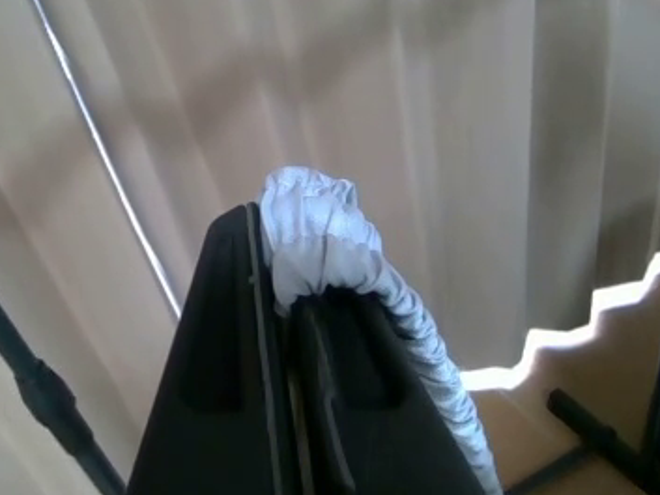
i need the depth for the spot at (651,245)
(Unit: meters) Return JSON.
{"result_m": 1.346}
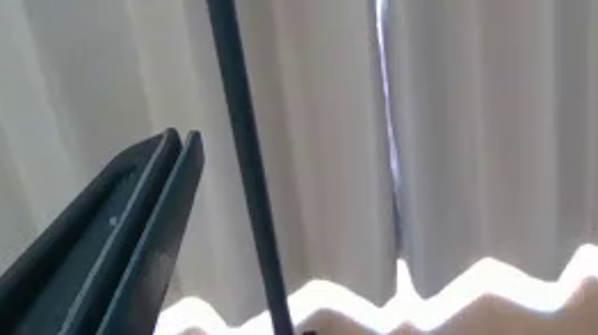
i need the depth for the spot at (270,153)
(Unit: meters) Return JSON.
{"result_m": 0.968}
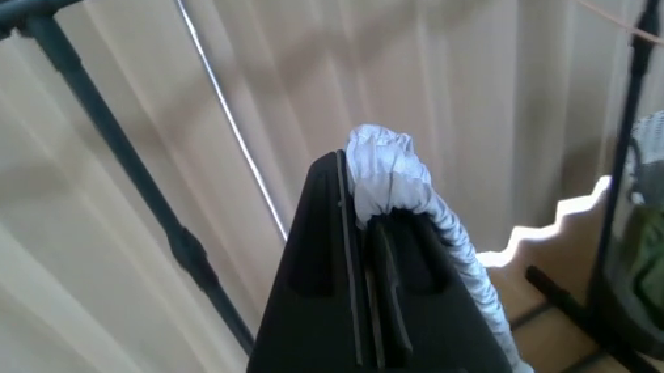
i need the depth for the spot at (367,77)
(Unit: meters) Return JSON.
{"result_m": 0.782}
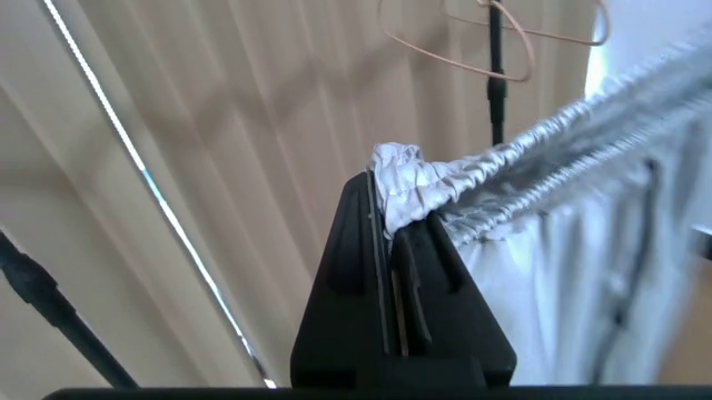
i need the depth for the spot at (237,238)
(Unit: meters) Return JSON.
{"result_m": 0.801}
